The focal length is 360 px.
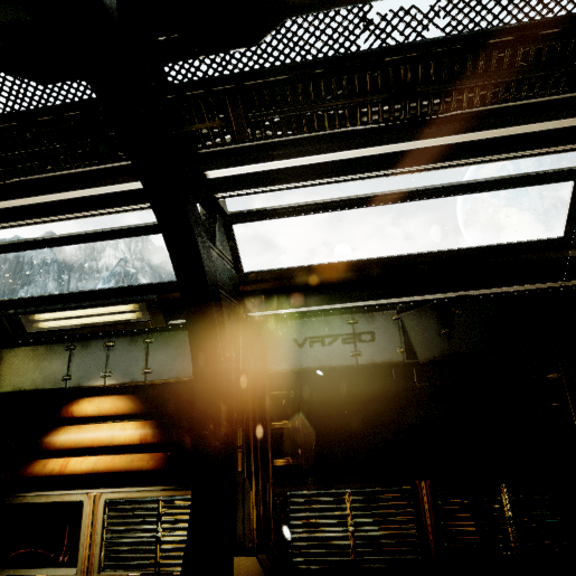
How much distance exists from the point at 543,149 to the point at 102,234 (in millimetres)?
4384

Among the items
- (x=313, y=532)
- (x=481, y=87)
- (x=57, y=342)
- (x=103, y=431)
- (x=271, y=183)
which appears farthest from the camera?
(x=57, y=342)

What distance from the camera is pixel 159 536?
12.8 ft

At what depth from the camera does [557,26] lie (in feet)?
7.26

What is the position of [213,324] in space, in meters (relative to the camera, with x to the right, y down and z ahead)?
(-0.64, 0.32, 3.13)

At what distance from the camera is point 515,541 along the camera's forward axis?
333 centimetres

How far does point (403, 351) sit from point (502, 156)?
2.16 m

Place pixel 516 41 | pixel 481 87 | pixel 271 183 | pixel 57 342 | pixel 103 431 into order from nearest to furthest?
pixel 516 41 → pixel 481 87 → pixel 271 183 → pixel 103 431 → pixel 57 342

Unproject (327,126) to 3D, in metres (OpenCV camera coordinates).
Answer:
(0.30, -1.22, 2.71)

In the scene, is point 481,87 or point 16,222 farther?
point 16,222

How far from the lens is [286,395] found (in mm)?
4066

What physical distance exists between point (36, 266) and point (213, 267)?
49.8m

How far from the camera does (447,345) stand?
3870mm

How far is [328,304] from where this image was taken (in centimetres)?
420

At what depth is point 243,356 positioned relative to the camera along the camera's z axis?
388 cm

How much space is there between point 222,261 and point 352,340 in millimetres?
1717

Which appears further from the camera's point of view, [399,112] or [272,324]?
[272,324]

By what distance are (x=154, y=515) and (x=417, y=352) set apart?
3465 millimetres

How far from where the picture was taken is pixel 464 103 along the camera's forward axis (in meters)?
2.54

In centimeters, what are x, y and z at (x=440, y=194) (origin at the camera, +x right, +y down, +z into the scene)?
(152, -93, 348)

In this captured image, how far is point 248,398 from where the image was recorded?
3743 mm

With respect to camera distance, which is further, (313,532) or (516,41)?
(313,532)

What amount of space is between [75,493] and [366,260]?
4.21 meters
